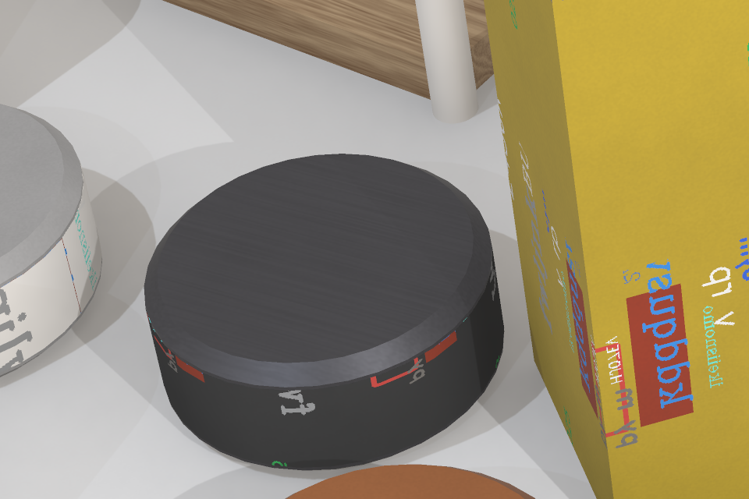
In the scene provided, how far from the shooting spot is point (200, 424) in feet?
2.63

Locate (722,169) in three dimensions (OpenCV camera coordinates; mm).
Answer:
(73, -17, 701)

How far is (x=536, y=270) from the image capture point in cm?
77.4

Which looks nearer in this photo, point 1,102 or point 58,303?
point 58,303

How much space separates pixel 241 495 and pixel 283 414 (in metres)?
0.03

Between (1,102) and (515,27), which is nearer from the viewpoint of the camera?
(515,27)

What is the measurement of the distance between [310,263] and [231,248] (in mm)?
21

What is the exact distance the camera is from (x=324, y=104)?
90.7 centimetres

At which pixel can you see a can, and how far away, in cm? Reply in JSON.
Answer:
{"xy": [325, 312], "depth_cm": 78.7}

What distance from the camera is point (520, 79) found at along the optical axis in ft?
2.38

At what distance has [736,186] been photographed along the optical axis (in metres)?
0.70

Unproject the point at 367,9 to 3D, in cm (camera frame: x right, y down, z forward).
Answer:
(-0.2, -6.6, 91.3)

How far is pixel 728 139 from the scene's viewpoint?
696mm

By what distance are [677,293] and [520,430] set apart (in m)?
0.09

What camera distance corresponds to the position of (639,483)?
2.464ft

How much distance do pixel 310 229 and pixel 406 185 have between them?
0.088ft

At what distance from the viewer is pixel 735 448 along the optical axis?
0.75 m
